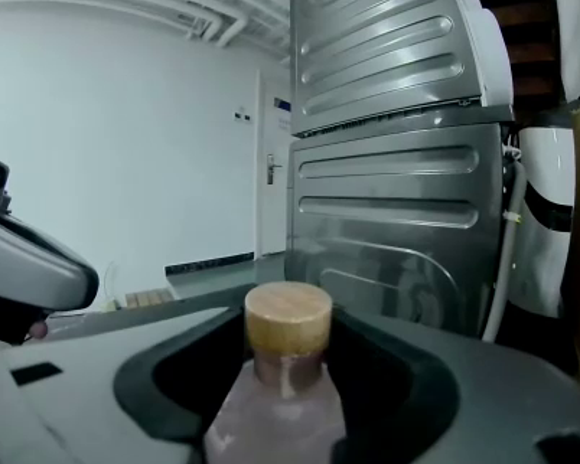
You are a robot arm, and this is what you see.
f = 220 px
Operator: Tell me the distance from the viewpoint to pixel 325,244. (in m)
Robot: roughly 0.542 meters
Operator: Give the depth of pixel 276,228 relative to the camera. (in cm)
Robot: roughly 251.9 centimeters
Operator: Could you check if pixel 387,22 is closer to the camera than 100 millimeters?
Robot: no
